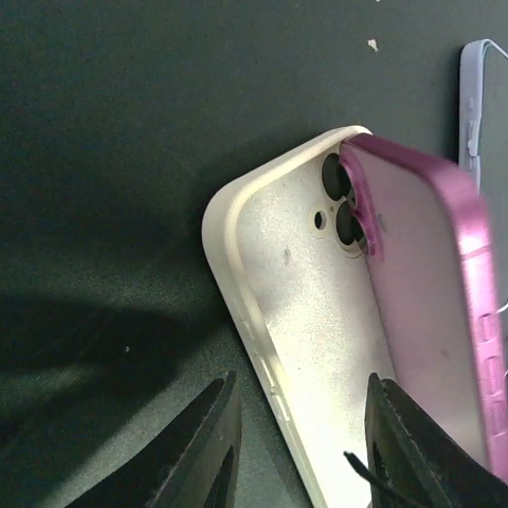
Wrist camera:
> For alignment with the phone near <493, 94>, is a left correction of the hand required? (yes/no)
No
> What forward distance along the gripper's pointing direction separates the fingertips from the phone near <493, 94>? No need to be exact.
17 centimeters
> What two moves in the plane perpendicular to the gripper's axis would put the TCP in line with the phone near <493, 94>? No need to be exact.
Right: 10 centimeters; up: 5 centimeters
